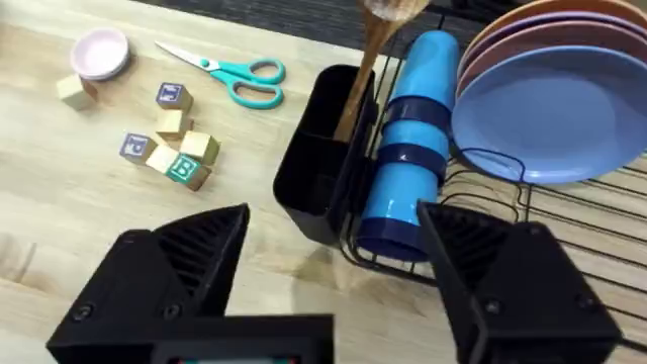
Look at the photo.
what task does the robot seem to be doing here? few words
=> probably tidying up or loading a dish rack
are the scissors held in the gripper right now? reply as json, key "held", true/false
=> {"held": false}
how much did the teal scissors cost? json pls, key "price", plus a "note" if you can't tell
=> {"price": null, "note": "can't tell the price from a photo"}
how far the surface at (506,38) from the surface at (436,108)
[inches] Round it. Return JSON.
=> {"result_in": 3}
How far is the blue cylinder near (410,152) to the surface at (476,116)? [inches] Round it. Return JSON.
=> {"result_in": 4}
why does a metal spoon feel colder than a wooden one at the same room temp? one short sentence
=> Metal conducts heat away from your hand faster than wood does.
